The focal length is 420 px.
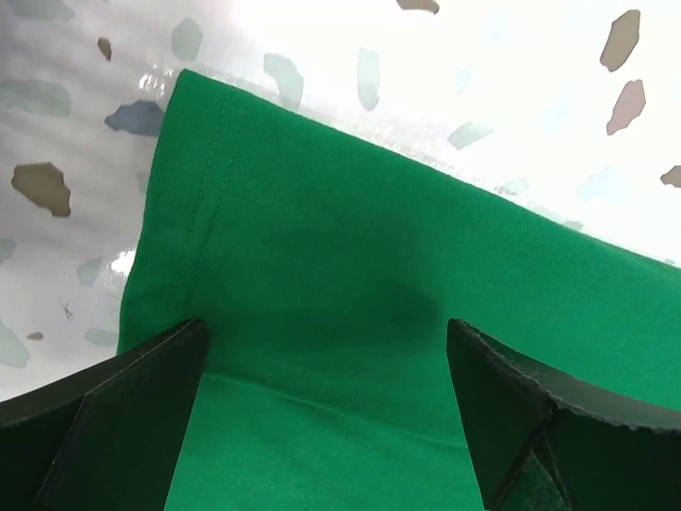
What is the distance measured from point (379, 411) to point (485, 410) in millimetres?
68

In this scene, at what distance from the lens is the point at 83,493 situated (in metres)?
0.078

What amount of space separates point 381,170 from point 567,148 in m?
0.071

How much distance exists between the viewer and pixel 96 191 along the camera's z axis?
0.443 ft

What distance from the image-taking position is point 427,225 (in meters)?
0.152

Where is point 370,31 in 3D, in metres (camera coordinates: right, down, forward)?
(0.008, -0.073, 0.133)

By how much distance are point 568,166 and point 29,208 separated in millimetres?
189

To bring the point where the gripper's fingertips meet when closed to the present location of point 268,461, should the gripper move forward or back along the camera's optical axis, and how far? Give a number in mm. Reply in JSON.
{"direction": "forward", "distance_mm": 24}

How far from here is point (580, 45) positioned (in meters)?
0.143

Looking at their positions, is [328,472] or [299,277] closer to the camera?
[299,277]

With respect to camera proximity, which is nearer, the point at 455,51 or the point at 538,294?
the point at 455,51

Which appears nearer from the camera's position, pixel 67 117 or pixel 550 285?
pixel 67 117

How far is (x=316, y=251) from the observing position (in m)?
0.149

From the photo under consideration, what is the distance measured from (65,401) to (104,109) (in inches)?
3.68

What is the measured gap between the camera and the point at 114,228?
0.456 ft

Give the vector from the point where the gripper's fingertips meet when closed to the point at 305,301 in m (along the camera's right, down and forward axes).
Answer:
(-0.007, -0.009, 0.005)

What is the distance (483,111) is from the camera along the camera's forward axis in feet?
0.475

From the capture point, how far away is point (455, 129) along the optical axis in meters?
0.145

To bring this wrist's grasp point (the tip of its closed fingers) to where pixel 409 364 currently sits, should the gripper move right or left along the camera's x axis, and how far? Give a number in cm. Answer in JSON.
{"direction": "right", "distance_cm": 3.3}

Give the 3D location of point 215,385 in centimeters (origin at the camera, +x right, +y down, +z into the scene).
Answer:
(-5.1, 4.9, 16.0)

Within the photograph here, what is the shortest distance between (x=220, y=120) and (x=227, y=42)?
0.024m

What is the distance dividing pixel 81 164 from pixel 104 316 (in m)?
0.053

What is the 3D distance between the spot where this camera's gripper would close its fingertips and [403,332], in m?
0.034

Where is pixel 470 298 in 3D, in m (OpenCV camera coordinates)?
(0.049, 0.016, 0.163)

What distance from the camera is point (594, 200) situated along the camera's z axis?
160 millimetres
